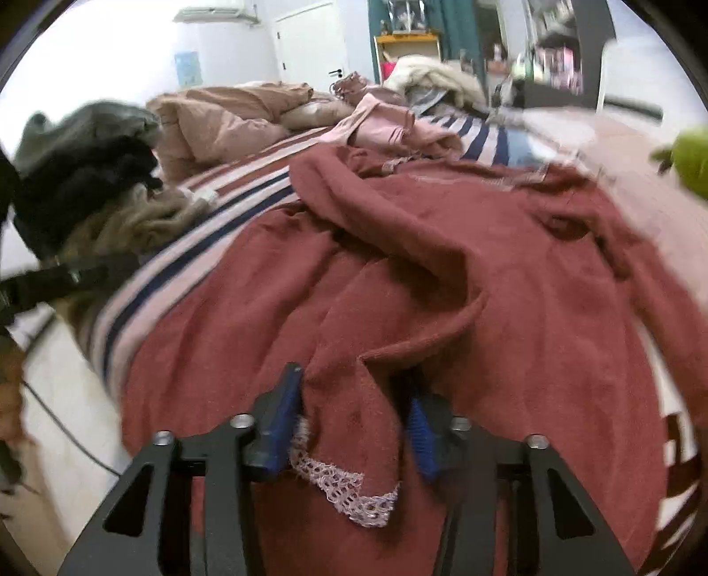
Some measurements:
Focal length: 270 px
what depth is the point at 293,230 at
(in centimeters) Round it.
21 cm

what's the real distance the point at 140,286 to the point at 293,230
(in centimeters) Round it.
17 cm

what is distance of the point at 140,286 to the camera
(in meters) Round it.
0.22 m

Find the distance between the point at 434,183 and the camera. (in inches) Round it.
11 in

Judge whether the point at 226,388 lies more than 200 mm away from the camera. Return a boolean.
False

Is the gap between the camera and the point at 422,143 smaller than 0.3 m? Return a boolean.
False

